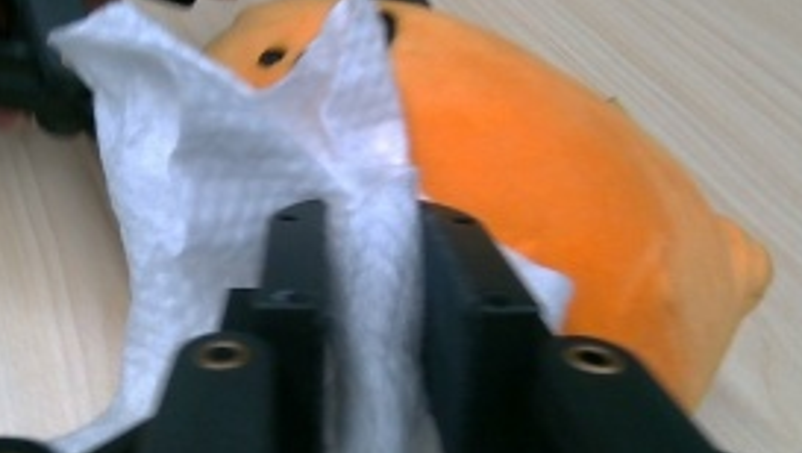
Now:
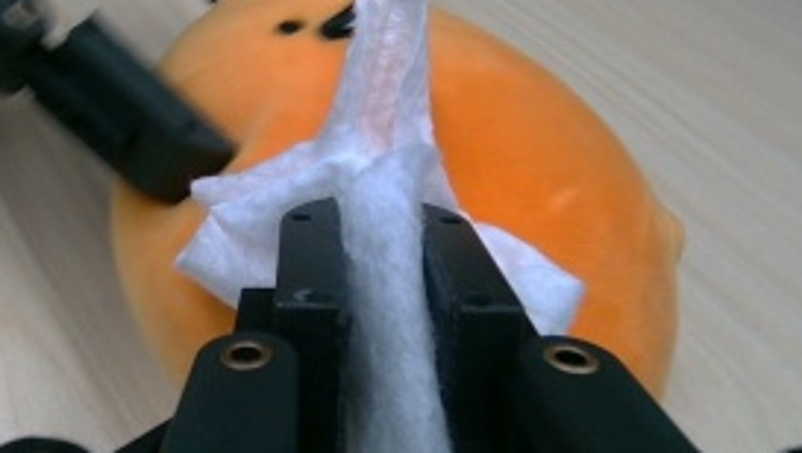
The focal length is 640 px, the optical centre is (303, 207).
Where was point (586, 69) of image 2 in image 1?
[712, 56]
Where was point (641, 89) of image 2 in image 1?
[778, 79]
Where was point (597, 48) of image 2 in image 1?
[729, 32]
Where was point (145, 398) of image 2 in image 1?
hidden
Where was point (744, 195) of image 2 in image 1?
out of view
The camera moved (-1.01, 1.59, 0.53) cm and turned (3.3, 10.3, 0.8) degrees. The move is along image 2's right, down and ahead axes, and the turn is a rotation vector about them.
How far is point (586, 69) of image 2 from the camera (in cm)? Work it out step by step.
Match in image 1: (712, 56)
Lens distortion: small
With the camera's turn undone = (712, 56) rotated by (-3.3, -10.3, -0.8) degrees = (560, 102)
Shift in y = 102 − 69 = 33 px
Pixels from centre = 102 − 207 = -105 px
Depth = (focal length × move down − pixels from centre × move ahead) / shift = (640 × 1.59 − (-105) × 0.53) / 33 = (1017.6 − (-55.65)) / 33 = 1073.25 / 33 = 32.5 cm
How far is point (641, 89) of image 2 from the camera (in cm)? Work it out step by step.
Match in image 1: (778, 79)
Lens distortion: small
With the camera's turn undone = (778, 79) rotated by (-3.3, -10.3, -0.8) degrees = (614, 123)
Shift in y = 123 − 89 = 34 px
Pixels from centre = 123 − 207 = -84 px
Depth = (focal length × move down − pixels from centre × move ahead) / shift = (640 × 1.59 − (-84) × 0.53) / 34 = (1017.6 − (-44.52)) / 34 = 1062.12 / 34 = 31.2 cm
